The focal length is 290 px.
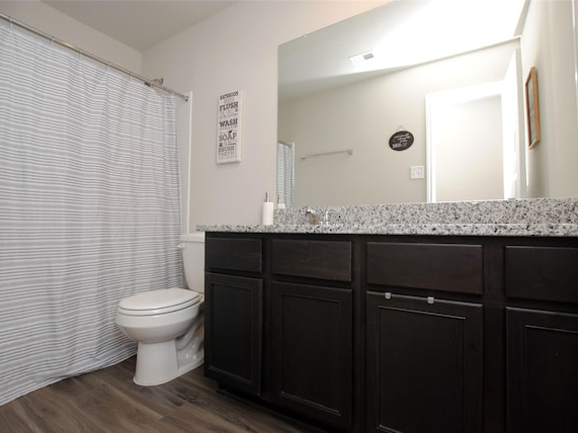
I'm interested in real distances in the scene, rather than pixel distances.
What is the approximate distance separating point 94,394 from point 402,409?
4.91 ft

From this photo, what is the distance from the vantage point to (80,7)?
7.20 feet

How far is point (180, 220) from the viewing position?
2.31 meters

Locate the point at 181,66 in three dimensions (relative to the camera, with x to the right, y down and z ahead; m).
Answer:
(-0.90, -1.27, 2.46)

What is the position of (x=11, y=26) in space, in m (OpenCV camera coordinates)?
(-1.45, -1.00, 1.55)

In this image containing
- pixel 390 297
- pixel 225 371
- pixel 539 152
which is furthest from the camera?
pixel 225 371

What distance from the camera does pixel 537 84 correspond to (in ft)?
3.83

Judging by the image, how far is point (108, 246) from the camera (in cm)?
187

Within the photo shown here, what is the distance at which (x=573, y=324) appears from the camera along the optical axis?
28.3 inches

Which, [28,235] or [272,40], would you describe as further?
[272,40]

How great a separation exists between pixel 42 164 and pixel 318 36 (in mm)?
1712

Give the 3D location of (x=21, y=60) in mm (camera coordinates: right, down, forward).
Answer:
(-1386, -812, 1533)

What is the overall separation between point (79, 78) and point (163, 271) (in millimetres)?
1337

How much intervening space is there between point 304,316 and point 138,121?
1.79 meters

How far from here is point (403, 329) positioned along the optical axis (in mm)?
936

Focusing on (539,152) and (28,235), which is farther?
(28,235)

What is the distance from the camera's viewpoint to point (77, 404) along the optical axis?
1407 millimetres

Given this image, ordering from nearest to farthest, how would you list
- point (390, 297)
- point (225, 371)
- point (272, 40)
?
point (390, 297)
point (225, 371)
point (272, 40)

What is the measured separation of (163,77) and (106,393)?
7.97ft

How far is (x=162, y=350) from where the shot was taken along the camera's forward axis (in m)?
1.62

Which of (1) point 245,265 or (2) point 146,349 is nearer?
(1) point 245,265

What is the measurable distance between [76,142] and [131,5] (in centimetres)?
120

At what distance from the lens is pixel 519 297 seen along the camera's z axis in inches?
30.8
